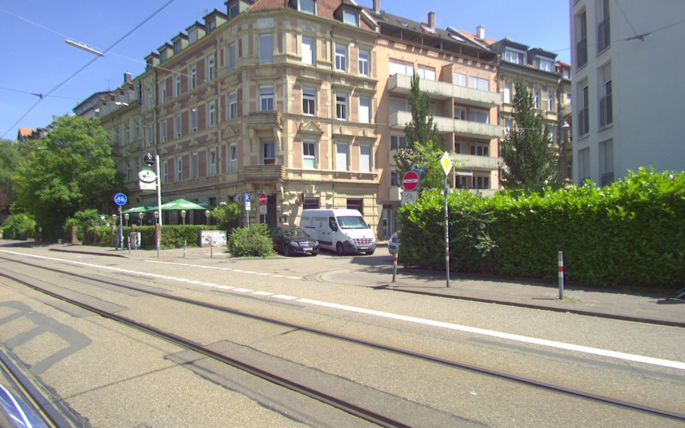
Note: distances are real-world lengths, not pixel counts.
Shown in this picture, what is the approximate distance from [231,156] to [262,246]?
1191 centimetres

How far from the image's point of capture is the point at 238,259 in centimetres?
1803

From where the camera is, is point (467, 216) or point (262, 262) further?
point (262, 262)

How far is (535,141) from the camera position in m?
30.2

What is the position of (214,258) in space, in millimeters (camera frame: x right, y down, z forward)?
(-6248, 2111, 18507)

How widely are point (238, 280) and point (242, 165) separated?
17.1m

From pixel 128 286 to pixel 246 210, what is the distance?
1278 centimetres

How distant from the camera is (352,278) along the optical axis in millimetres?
11042

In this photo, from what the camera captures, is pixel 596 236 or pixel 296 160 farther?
pixel 296 160

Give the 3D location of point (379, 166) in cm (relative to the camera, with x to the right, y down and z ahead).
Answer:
(284, -355, 2998)

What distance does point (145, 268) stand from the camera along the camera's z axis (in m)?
14.3

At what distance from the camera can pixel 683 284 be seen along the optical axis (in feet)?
26.2

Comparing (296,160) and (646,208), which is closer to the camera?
(646,208)

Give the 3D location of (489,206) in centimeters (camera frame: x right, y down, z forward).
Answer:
(376, -20, 1012)

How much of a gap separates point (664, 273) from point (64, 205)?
129ft

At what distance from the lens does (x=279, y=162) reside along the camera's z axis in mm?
26160

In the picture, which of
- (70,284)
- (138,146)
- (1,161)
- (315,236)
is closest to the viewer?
(70,284)

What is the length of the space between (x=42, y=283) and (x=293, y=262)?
350 inches

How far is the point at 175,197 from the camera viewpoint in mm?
32943

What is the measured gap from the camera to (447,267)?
10972mm

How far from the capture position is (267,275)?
12.1 m

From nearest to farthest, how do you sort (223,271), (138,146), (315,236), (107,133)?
(223,271) → (315,236) → (138,146) → (107,133)

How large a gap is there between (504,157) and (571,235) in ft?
98.1
